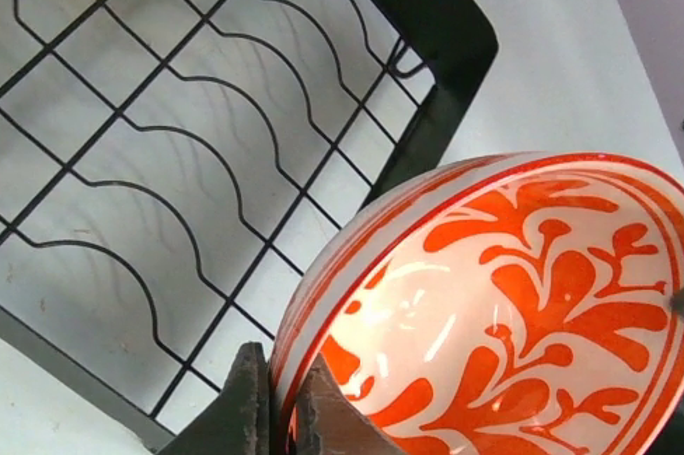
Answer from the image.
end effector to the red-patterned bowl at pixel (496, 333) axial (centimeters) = 1.7
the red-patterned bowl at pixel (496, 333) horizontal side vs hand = right
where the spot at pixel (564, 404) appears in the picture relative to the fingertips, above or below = below
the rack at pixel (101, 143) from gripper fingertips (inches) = 6.1
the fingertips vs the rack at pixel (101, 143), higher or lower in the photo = lower
